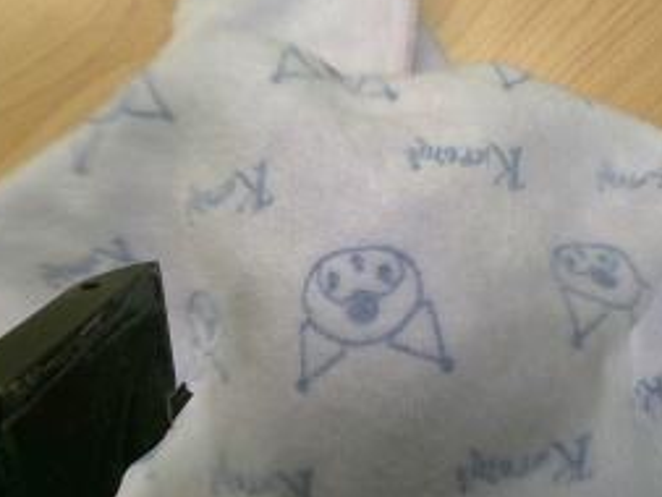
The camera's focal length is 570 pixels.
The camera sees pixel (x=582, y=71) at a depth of 18.8 cm.
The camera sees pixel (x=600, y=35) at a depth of 19.1 cm.
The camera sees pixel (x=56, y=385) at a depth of 6.5 cm.
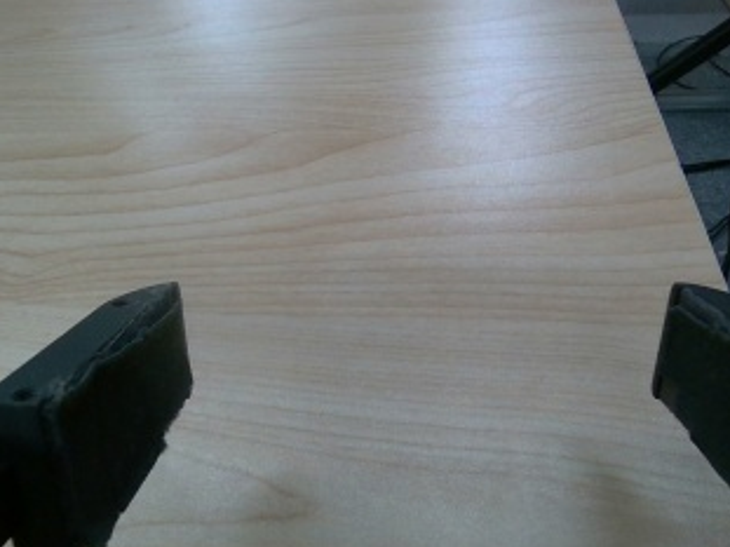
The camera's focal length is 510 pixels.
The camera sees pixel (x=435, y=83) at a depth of 21.4 cm.
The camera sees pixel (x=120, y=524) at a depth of 11.7 cm.
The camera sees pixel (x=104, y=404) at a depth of 6.8 cm.
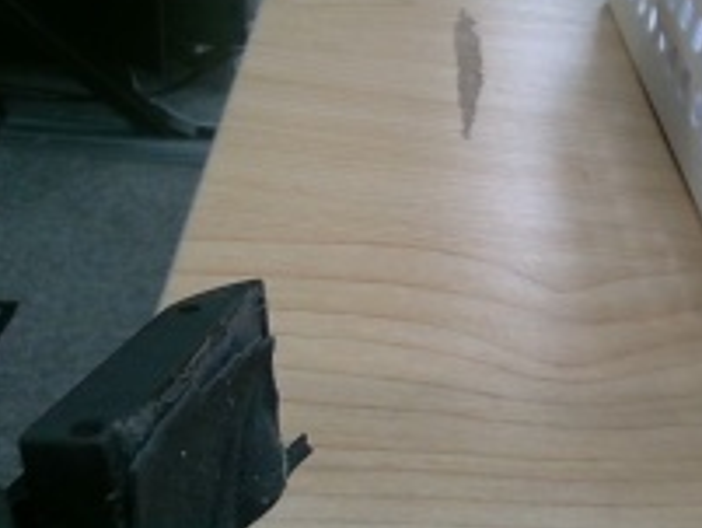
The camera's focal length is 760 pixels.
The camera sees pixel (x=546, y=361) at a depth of 16.4 cm.
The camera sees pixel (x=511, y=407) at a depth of 15.5 cm.
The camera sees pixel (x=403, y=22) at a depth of 28.8 cm.
